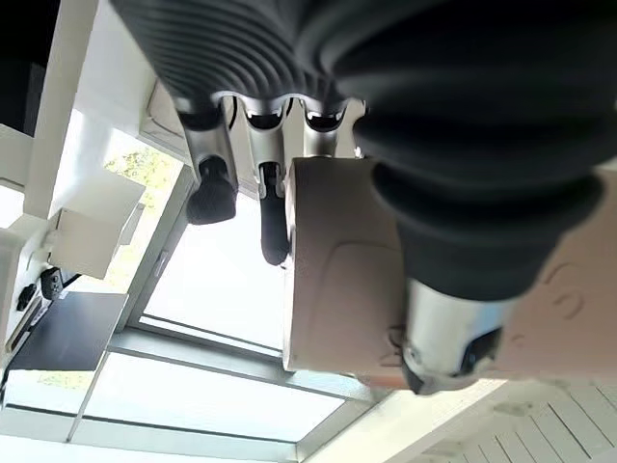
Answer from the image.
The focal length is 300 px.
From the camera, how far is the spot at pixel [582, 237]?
9.5 centimeters

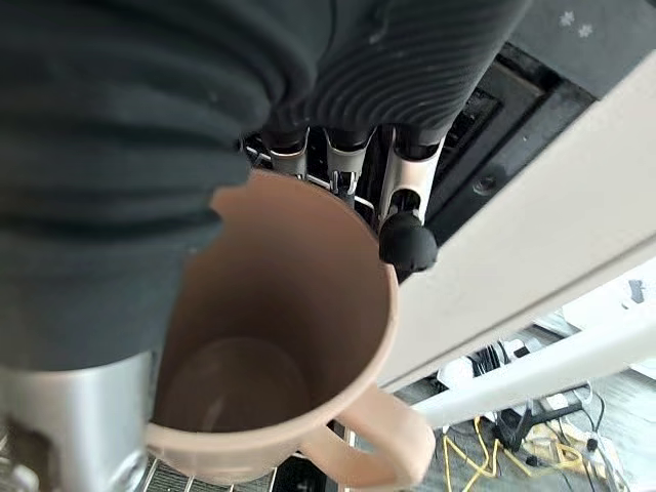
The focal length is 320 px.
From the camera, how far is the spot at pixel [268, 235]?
12.9 centimeters

